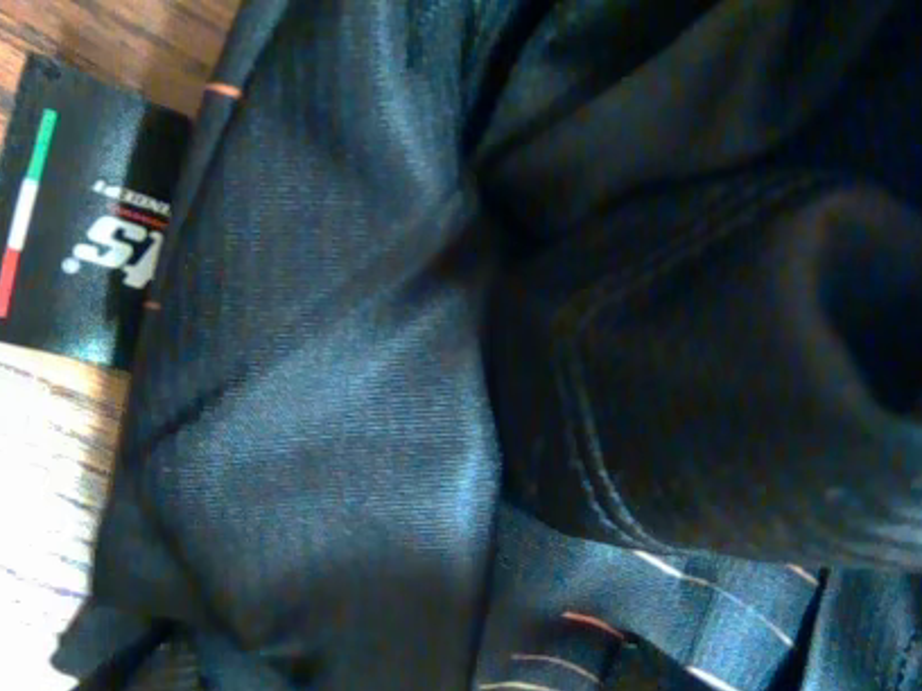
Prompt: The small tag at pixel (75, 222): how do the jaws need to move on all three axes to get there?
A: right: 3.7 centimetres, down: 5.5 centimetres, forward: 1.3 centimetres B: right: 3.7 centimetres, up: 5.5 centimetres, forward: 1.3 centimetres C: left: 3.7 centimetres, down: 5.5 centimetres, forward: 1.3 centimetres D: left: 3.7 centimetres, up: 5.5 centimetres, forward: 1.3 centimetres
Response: D

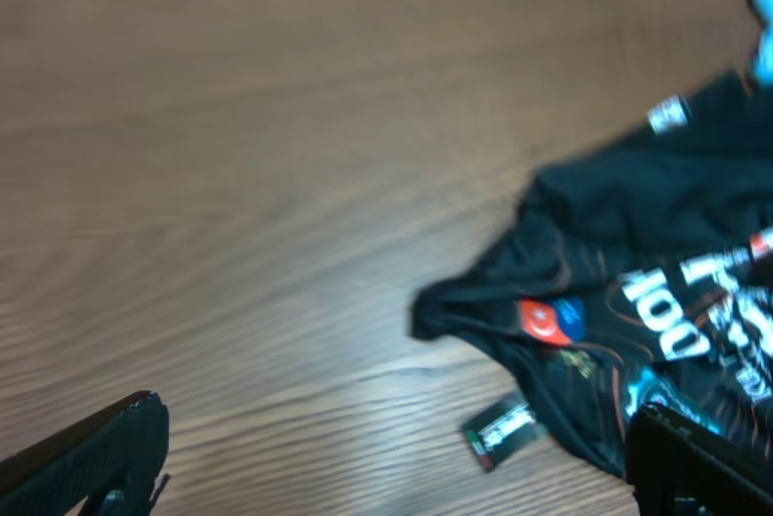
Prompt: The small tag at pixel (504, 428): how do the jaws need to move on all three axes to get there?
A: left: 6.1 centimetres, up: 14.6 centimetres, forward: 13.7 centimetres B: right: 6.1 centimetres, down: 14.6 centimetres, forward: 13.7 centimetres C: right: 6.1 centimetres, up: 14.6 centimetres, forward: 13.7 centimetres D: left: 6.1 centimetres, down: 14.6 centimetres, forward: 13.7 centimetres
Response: B

